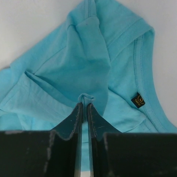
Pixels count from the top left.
Input: Of the small dark neck label located at (137, 100) and the spot at (13, 101), which sits deeper in the scene?
Output: I think the spot at (13, 101).
Input: Can you tell how far the spot at (19, 111) is from the camera?
Output: 24.1 centimeters or so.
Input: please estimate depth for the spot at (56, 69)
Output: It's about 21.6 centimeters away.
Input: What's the depth to the spot at (21, 123)?
Output: Around 26.2 centimeters.
Input: In three-dimensional space, how far apart are the small dark neck label located at (137, 100) and the spot at (20, 116)?
Output: About 20.5 centimeters.
